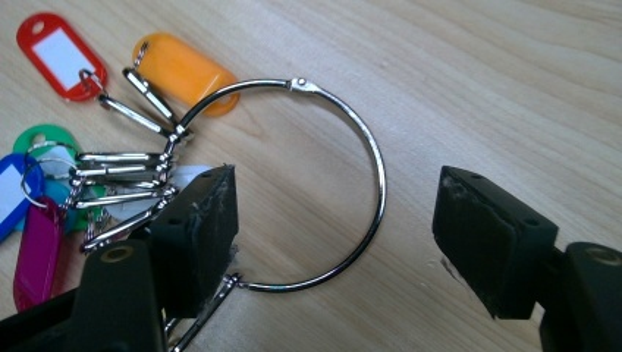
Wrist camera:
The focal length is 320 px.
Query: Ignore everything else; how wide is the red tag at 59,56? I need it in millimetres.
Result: roughly 22 millimetres
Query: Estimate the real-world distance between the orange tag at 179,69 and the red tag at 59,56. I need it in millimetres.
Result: roughly 52 millimetres
